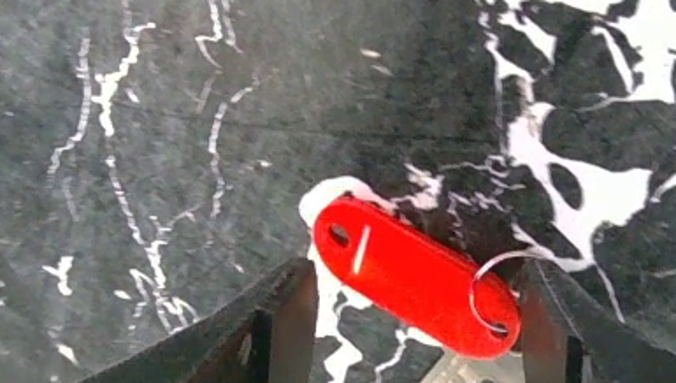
Prompt: From this vantage point, how far off is the red-tagged key at [402, 269]? In millimeters, please.
Response: around 154 mm

Prompt: From this vantage point, how far off is the spot at [443, 299]? In millimeters, please.
Response: around 153 mm

Prompt: From this vantage point, how far off is the spot at [316, 213]? In millimeters, please.
Response: around 167 mm

Prompt: From this vantage point, how far off is the spot at [241, 218]? In millimeters, please.
Response: around 178 mm

